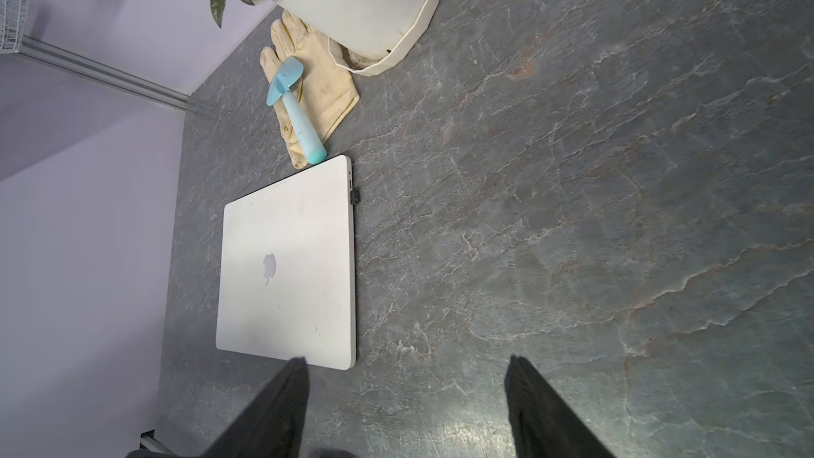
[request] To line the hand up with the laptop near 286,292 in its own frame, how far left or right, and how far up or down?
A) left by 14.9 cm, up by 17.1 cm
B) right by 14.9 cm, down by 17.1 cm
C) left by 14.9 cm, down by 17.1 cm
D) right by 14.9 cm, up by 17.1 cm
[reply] C) left by 14.9 cm, down by 17.1 cm
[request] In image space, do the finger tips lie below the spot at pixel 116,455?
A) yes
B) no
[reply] B) no
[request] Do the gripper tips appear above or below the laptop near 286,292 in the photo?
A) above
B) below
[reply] B) below
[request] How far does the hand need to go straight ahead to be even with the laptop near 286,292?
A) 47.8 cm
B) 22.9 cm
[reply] B) 22.9 cm
